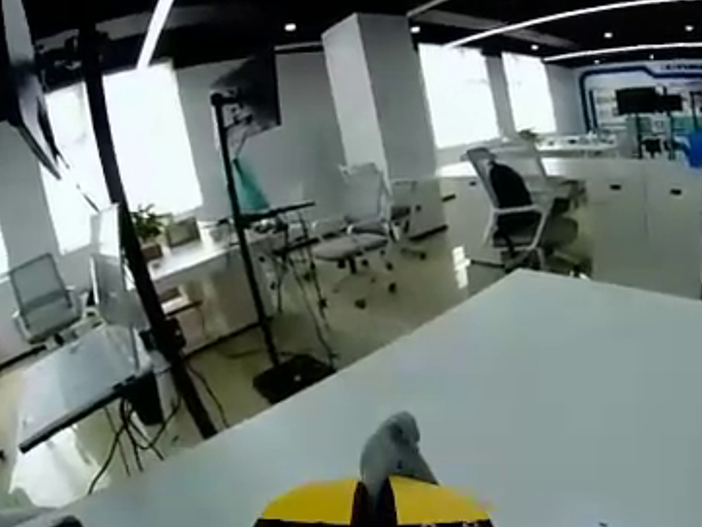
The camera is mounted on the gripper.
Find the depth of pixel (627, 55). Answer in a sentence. Measured from the camera, pixel (627, 55) is 4.79 meters away.
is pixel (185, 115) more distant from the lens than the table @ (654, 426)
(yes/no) Yes.
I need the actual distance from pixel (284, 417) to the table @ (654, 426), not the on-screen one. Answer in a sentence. The estimated distance from the table @ (654, 426) to pixel (284, 417) is 0.52 meters.
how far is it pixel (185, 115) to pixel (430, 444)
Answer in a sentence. A straight line from pixel (185, 115) to pixel (430, 444) would be 4.60 meters long.
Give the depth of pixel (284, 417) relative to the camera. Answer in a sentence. From the viewpoint of this photo, pixel (284, 417) is 0.58 meters away.
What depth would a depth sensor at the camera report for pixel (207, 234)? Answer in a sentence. Looking through the camera, pixel (207, 234) is about 2.96 meters away.
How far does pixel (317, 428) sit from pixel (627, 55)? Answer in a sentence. Pixel (317, 428) lies at a distance from pixel (627, 55) of about 7.04 meters.
